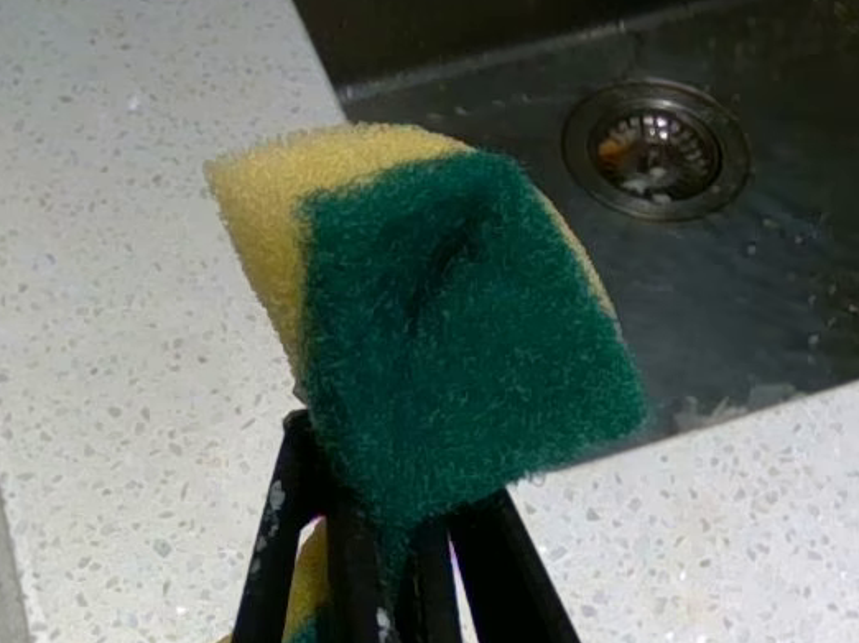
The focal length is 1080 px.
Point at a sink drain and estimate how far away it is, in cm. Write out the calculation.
Pixel: (650, 143)
Edges: (563, 150), (747, 150)
Size in pixels = 747 − 563 = 184 px
Actual size ≈ 12.1 cm
Distance = focal length × actual size / size in pixels = 1080 × 12.1 / 184 = 71.0 cm
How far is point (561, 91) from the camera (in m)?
0.715
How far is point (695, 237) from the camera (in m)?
0.665
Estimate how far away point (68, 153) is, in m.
0.412
